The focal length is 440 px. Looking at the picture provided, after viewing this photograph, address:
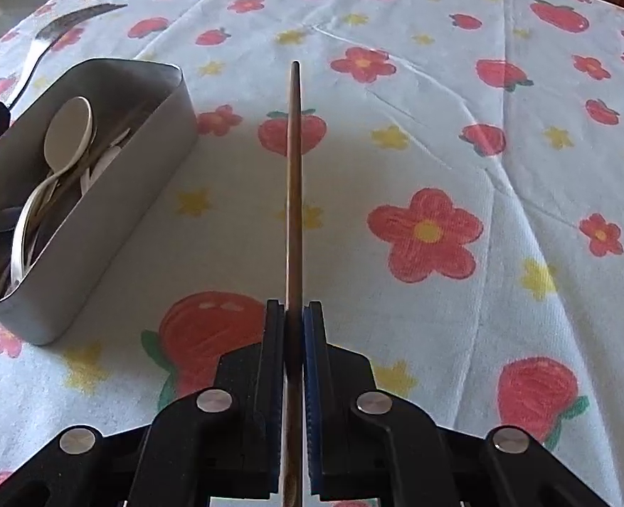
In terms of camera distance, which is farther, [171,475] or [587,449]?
[587,449]

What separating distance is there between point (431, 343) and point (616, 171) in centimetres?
21.0

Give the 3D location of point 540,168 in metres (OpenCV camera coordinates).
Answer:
(0.164, -0.057, 0.279)

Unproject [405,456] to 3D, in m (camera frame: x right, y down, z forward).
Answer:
(0.016, 0.035, 0.067)

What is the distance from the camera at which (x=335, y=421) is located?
0.262 ft

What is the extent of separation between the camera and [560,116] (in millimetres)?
311

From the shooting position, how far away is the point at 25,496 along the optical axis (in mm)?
53

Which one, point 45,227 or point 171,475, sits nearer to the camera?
point 171,475

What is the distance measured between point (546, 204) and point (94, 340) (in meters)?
0.29

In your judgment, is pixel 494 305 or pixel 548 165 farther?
pixel 548 165

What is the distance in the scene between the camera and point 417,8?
41.6 centimetres

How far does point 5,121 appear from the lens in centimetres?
17.1

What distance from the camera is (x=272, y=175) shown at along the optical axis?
0.948ft

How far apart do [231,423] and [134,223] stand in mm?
220

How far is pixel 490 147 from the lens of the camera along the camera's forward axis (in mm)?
293

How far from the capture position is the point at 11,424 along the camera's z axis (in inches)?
7.79
